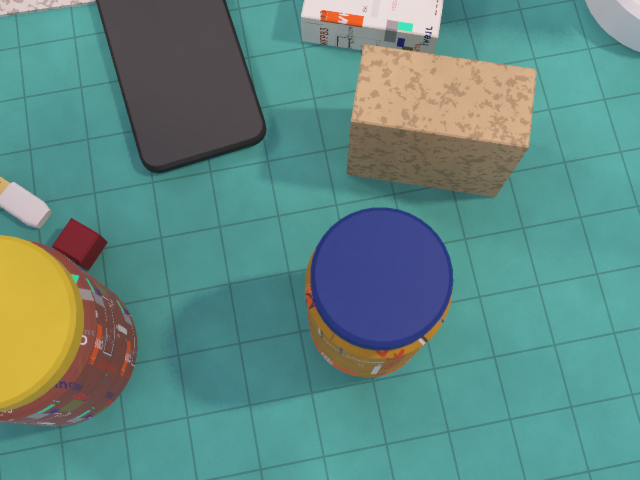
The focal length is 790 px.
Between point (169, 467) and point (23, 310), the one that lies farther from the camera is point (169, 467).
From the viewpoint of this photo, the box at pixel (439, 120) is 0.37m away.
The range from the camera to the jar at pixel (377, 290) is 0.31m.
Point (614, 228) lies at roughly 0.44m from the camera.
Seen from the camera, point (574, 299) lies further off than point (322, 272) by about 0.11m.
Judging by eye, the cube at pixel (80, 244) is 0.42m from the camera.
The camera's distance to point (537, 279) comes out to 0.43m.
